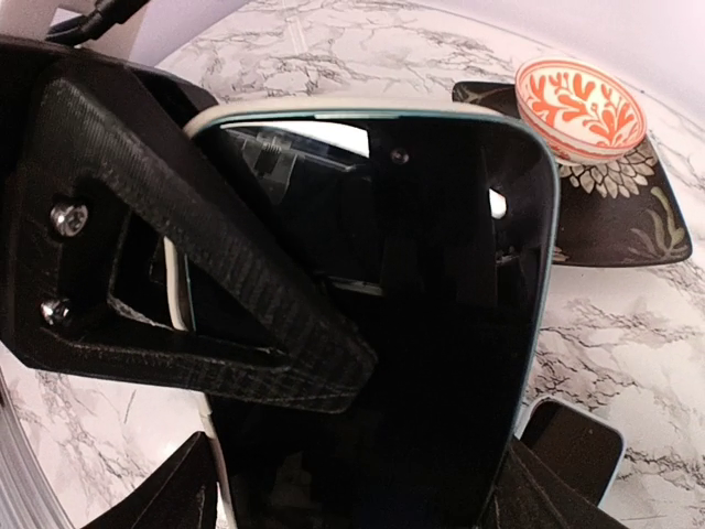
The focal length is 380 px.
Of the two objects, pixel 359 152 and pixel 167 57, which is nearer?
pixel 359 152

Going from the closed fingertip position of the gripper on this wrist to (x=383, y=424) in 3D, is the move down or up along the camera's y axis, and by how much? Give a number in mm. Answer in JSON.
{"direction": "up", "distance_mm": 18}

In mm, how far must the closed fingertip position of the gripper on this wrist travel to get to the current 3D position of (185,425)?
192

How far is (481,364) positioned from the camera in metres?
0.071

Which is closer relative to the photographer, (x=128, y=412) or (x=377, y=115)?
(x=377, y=115)

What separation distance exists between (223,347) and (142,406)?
23.6 cm

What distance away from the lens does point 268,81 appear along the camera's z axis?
0.407 metres

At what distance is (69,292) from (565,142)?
0.932 feet

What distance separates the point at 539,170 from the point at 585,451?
205 mm

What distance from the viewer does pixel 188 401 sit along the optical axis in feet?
0.799

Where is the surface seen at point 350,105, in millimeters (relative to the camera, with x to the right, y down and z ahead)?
(1, -30, 70)

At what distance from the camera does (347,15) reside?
0.466 meters

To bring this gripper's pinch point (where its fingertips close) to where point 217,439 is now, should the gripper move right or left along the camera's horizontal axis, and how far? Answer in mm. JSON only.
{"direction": "left", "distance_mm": 31}

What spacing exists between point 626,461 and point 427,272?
238 millimetres

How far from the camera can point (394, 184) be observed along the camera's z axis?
0.069 meters

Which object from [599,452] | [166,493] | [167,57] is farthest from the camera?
[167,57]

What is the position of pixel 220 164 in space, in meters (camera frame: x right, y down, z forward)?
(-0.024, -0.019, 0.070)

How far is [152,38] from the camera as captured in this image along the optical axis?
1.632 ft

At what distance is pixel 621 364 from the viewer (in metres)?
0.208

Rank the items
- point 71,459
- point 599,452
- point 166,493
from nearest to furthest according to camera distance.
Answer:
point 166,493 → point 599,452 → point 71,459

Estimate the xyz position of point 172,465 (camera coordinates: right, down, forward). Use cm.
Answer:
(-3.9, 4.6, 7.2)

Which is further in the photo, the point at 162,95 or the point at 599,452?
the point at 599,452

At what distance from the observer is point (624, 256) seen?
223 mm

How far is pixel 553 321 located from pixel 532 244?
201mm

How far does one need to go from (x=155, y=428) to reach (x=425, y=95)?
0.383 metres

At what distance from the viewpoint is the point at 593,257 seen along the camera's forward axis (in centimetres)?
22.7

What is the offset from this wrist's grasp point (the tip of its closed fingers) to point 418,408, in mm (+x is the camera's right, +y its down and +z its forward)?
(14, -22, -21)
